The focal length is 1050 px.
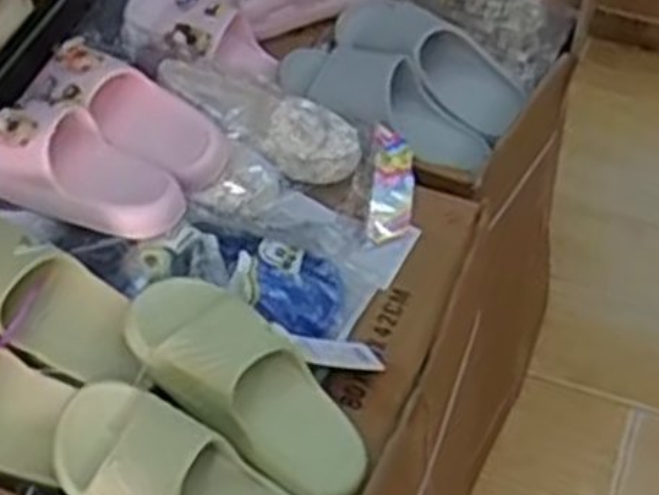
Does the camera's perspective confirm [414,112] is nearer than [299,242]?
No

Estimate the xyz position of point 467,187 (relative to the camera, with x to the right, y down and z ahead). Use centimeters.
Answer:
(13.8, -6.0, 105.2)

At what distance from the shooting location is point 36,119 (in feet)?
3.12

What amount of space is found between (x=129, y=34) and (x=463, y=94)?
37.8 centimetres

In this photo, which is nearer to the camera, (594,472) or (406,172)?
(406,172)

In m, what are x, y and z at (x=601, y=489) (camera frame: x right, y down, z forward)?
(0.434, 0.386, 1.676)

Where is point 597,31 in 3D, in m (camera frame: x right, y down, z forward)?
(0.564, -0.454, 2.197)

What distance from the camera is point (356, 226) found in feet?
3.40

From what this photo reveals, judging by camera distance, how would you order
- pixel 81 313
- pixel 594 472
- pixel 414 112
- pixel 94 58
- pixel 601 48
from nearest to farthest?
pixel 81 313 < pixel 94 58 < pixel 414 112 < pixel 594 472 < pixel 601 48

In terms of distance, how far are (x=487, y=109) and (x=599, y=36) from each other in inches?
44.96

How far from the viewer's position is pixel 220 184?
1036 mm

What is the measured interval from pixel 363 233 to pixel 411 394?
183mm

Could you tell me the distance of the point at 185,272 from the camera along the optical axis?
0.94 m

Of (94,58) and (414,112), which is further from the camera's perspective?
(414,112)

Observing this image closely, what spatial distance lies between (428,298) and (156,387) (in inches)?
10.65

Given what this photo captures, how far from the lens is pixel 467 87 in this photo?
119.2cm

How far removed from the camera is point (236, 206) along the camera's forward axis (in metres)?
1.04

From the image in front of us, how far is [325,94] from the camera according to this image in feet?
3.88

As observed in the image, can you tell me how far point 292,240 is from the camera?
1034 mm

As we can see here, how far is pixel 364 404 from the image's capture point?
91.8 cm

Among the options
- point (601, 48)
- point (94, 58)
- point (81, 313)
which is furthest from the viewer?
point (601, 48)

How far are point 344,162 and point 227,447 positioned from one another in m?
0.34

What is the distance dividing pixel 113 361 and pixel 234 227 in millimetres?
178
